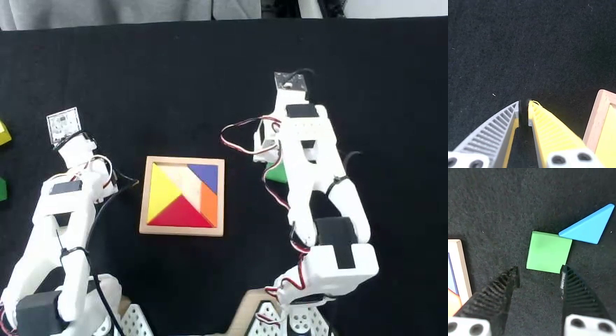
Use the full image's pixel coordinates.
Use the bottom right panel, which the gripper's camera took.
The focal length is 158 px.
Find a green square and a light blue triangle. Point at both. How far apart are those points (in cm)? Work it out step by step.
Green square: at (548, 252), depth: about 14.4 cm
Light blue triangle: at (589, 226), depth: about 13.5 cm
Gap across the image: about 4.0 cm
Depth gap = 14.4 - 13.5 = 0.9 cm
Distance = sqrt(gap across the image^2 + depth gap^2) = sqrt(4.0^2 + 0.9^2) = 4.1 cm
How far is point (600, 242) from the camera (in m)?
0.147
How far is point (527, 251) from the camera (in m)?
0.154
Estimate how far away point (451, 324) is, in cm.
7.5
